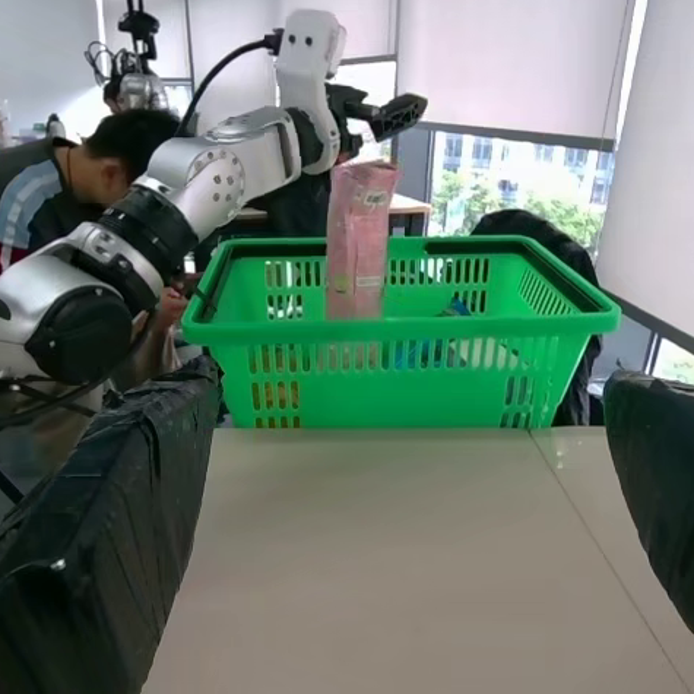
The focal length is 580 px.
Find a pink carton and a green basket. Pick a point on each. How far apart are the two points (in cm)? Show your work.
Pink carton: at (363, 186), depth: about 46.0 cm
Green basket: at (496, 365), depth: about 54.5 cm
Difference in the image plane: about 19.6 cm
Depth difference = 54.5 - 46.0 = 8.5 cm
Straight-line distance = sqrt(difference in the image plane^2 + depth difference^2) = sqrt(19.6^2 + 8.5^2) = 21.4 cm
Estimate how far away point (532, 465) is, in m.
0.525
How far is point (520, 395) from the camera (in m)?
0.557
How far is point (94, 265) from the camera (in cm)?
36.1
